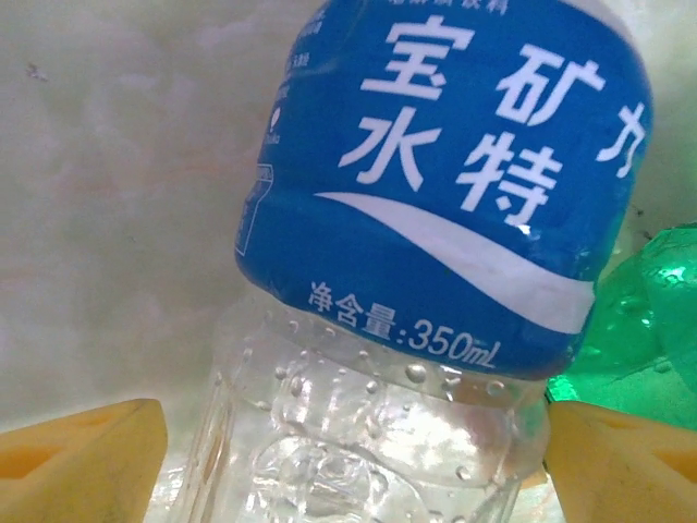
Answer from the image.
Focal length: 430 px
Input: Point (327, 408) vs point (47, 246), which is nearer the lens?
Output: point (327, 408)
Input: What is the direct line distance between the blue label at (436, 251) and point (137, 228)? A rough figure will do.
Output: 8 centimetres
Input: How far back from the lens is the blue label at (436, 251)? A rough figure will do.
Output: 5 centimetres
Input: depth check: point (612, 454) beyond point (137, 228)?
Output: no
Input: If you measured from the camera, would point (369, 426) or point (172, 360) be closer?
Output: point (369, 426)
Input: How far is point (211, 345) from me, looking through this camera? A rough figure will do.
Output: 11 centimetres
